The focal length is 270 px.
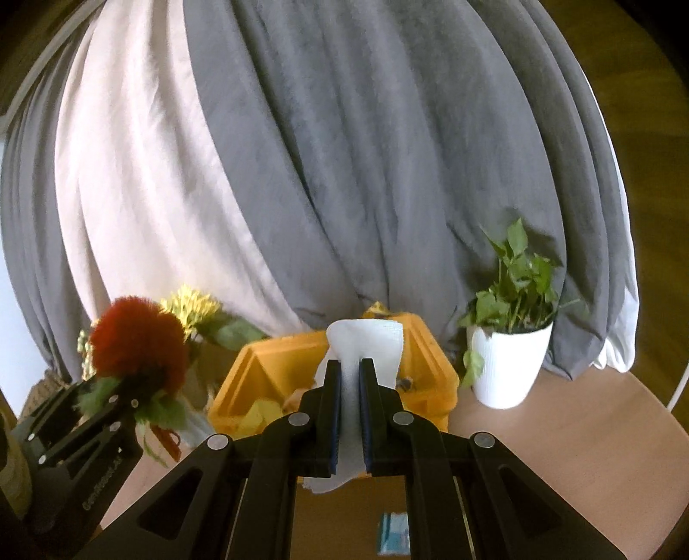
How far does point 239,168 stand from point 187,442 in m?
0.494

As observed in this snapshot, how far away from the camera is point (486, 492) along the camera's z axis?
4.2cm

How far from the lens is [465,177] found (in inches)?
14.69

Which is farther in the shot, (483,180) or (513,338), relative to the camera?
(483,180)

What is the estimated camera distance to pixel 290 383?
0.441 m

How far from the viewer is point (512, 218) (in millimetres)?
342

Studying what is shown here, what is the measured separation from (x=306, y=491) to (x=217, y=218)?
0.460 meters

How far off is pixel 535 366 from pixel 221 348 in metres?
0.530

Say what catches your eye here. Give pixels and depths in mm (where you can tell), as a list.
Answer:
- white potted plant (508, 362): 306 mm
- orange bin (266, 371): 431 mm
- small blue-and-white packet (394, 532)
- round wooden table (560, 440)
- folded white soft sheet (366, 340): 138 mm

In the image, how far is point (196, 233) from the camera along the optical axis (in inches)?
14.89

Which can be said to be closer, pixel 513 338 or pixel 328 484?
pixel 328 484

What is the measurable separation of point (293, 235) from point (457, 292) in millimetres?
303

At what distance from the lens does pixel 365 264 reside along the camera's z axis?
44.0cm

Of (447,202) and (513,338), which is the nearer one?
(513,338)

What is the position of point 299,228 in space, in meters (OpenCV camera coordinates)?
(-0.073, -0.103, 0.386)

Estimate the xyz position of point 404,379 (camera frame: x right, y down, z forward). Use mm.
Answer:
(96, 142, 433)

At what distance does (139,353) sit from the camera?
11.7 centimetres

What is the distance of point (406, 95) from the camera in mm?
280
